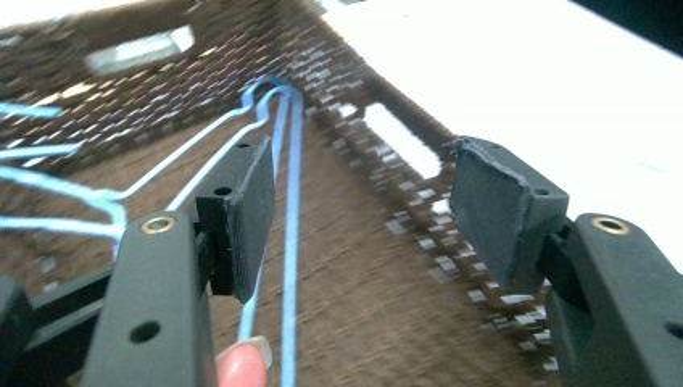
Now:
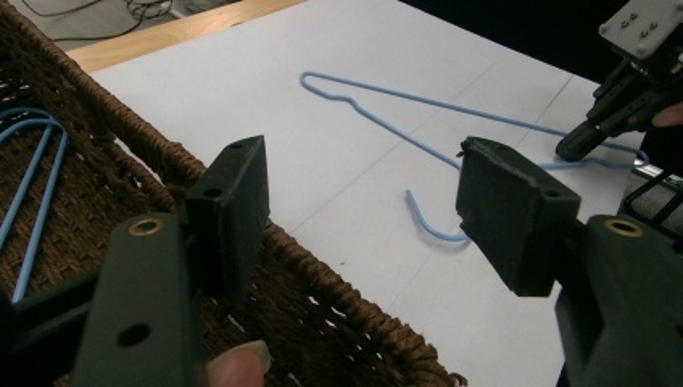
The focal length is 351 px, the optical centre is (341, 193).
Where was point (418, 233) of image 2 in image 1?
hidden
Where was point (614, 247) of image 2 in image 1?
on the gripper
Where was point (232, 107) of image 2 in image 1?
[419, 95]
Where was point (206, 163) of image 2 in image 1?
hidden
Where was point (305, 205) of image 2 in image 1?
hidden
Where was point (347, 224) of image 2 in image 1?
hidden
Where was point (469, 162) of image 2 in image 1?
on the gripper
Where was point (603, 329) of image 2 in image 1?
on the gripper
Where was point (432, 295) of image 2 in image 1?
hidden
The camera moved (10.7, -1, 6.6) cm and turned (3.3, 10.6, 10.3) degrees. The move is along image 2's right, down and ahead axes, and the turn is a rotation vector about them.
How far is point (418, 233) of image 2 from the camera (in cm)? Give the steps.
Same point in image 1: hidden, so can't triangulate
Depth ≈ 28.7 cm
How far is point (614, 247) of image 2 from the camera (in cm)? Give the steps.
Same point in image 1: it moves with the camera, so can't triangulate
Depth ≈ 6.6 cm
